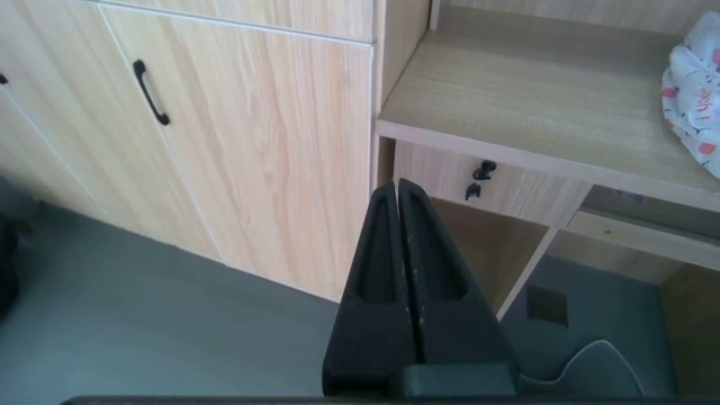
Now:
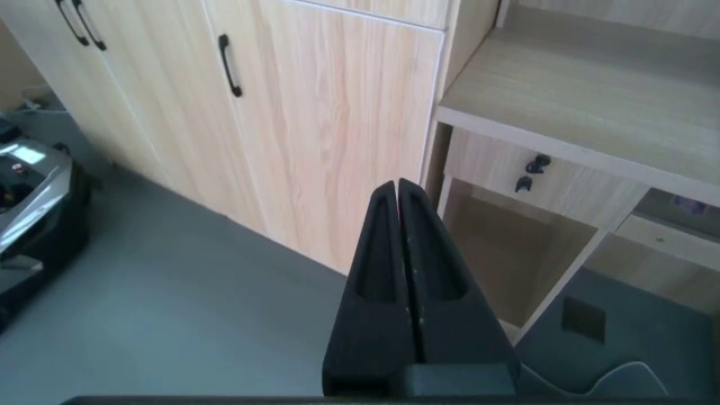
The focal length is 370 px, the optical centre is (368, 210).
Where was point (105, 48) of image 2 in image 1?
[6, 81]
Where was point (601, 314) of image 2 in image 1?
[562, 298]
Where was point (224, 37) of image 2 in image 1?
[139, 63]
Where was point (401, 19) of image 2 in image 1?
[325, 34]
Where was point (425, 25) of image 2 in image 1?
[352, 39]
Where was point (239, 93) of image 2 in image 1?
[166, 121]
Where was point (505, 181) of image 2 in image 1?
[455, 189]
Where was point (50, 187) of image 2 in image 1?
out of view
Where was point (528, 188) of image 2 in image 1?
[477, 194]
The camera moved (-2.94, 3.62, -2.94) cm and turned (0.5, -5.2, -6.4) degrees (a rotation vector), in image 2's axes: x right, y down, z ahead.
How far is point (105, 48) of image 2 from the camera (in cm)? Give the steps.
Match in image 1: (6, 81)
Lens distortion: too large to triangulate
Depth ≈ 79.4 cm
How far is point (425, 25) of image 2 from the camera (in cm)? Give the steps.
Match in image 1: (352, 39)
Lens distortion: small
Corrected for the turn = (352, 39) rotated by (-0.5, 5.2, 6.4) degrees = (404, 44)
Parallax in x = 404 - 425 = -21 px
Pixels from centre = 404 - 368 = 36 px
Depth = (focal length * move right - pixels from centre * move ahead) / parallax = (370 * (-2.94) - 36 * (-2.94)) / (-21) = (-1087.8 - (-105.84)) / (-21) = -981.96 / (-21) = 46.8 cm
